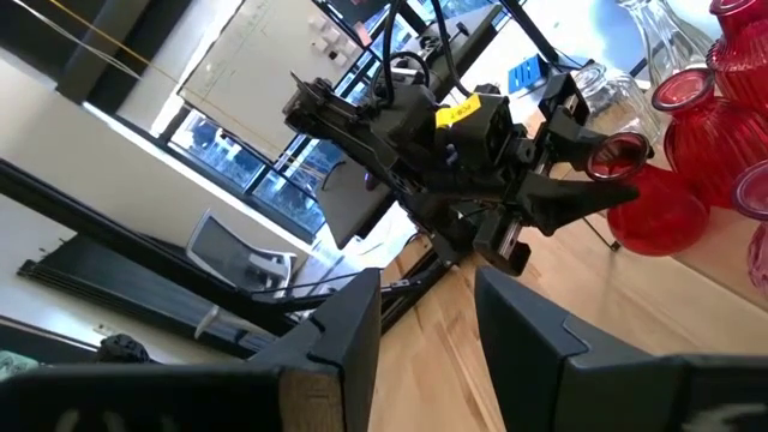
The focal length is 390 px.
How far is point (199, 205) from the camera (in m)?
3.526
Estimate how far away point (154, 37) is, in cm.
312.0
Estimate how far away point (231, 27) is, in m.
2.909
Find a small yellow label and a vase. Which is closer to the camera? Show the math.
Small yellow label: pixel (451, 114), depth ≈ 32.9 cm
Vase: pixel (657, 223), depth ≈ 28.7 cm
Compare the depths: 28.7 < 32.9
Answer: vase
